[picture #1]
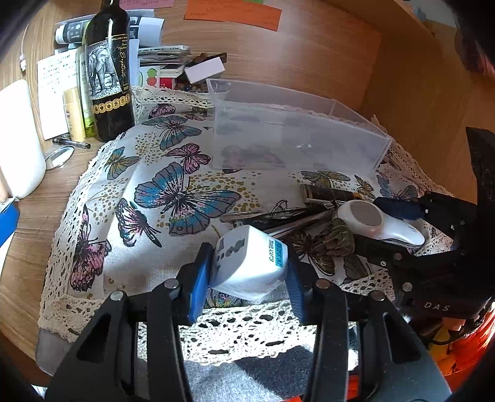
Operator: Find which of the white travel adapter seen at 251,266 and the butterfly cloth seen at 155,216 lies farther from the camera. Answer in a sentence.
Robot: My answer is the butterfly cloth.
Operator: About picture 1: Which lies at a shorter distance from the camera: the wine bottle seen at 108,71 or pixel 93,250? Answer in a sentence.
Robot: Pixel 93,250 sits closer.
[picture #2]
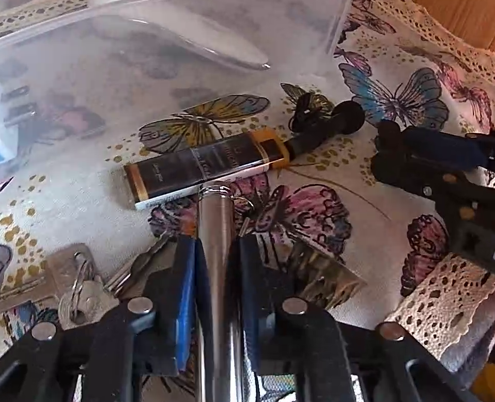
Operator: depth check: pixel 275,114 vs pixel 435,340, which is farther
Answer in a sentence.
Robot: I'd go with pixel 275,114.
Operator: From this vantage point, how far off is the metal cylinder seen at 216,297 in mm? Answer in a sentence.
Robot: I'd estimate 100 mm.
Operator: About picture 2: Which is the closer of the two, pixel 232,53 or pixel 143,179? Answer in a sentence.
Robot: That's pixel 143,179.
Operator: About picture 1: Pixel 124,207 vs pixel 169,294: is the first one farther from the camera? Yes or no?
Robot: Yes.
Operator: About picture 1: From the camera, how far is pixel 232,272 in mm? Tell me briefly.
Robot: 85 mm.
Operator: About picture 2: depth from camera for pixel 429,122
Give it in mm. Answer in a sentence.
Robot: It's 194 mm away.
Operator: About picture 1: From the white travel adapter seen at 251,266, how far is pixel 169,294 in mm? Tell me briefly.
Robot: Close to 39 mm.
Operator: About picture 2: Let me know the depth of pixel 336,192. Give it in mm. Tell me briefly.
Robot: Around 156 mm.
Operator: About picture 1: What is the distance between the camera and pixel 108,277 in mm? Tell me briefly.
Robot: Maybe 88 mm.
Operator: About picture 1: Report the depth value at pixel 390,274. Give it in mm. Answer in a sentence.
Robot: The camera is 98 mm from pixel 390,274.
